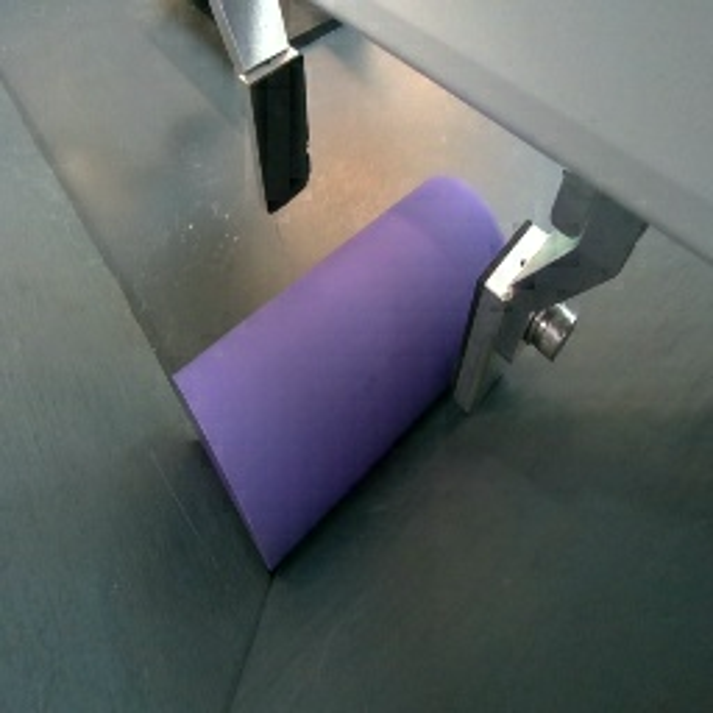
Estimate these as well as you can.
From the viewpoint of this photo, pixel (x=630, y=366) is 6.7 in away.
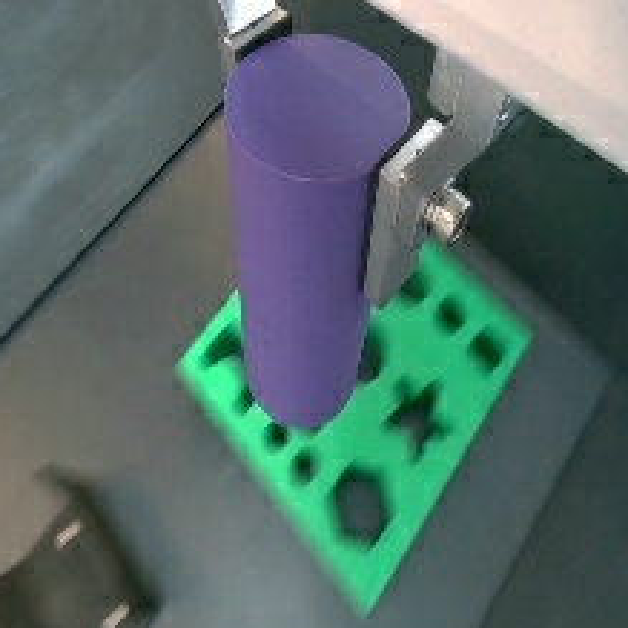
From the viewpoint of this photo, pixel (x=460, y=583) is 15.6 in away.
